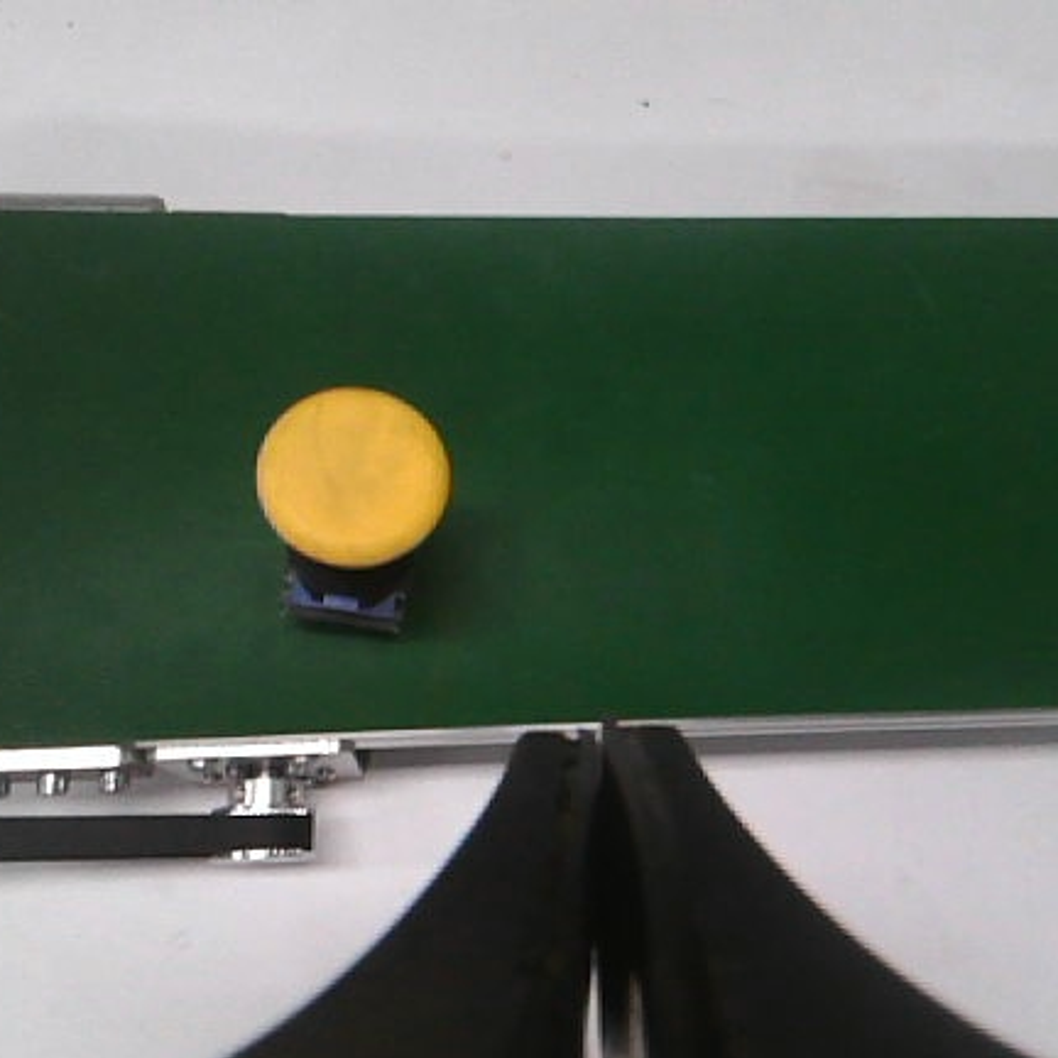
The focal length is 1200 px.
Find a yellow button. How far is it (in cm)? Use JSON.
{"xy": [353, 464], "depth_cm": 25.6}
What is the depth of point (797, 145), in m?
0.445
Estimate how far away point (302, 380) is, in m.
0.325
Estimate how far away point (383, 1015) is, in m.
0.069
